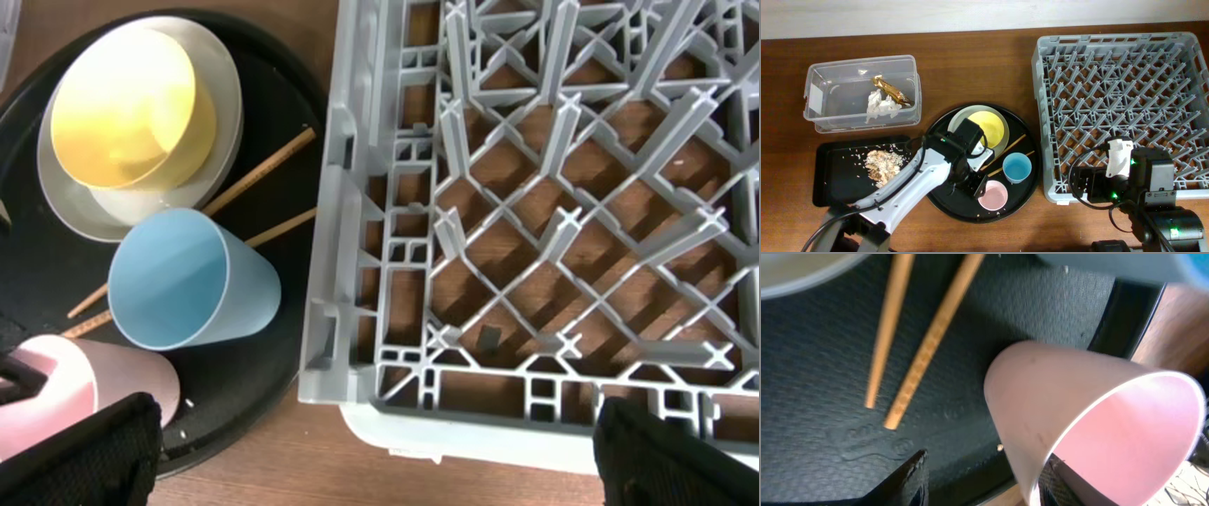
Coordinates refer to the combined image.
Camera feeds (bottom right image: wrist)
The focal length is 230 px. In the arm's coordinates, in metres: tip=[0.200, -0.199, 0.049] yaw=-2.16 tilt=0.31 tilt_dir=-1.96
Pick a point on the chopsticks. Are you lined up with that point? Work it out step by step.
Chopsticks: pixel (929, 338)
Spot straight below the gripper: (955, 396)
Gap right in the image: about -0.014 m
Gap up in the image: about 0.040 m
Image right, in the arm's axes = (cos(yaw), sin(yaw)) = (cos(-2.16), sin(-2.16)) = (-0.556, -0.831)
Image up, in the arm's axes = (-sin(yaw), cos(yaw)) = (0.831, -0.556)
Move = gap right * image right + gap up * image up = -0.014 * (-0.556, -0.831) + 0.040 * (0.831, -0.556) = (0.041, -0.011) m
Goal = tip + move = (0.200, -0.199) + (0.041, -0.011) = (0.241, -0.210) m
Distance to move = sqrt(0.041^2 + (-0.011)^2) = 0.042 m
Lined up (within 0.02 m)? 0.042 >= 0.02, so no
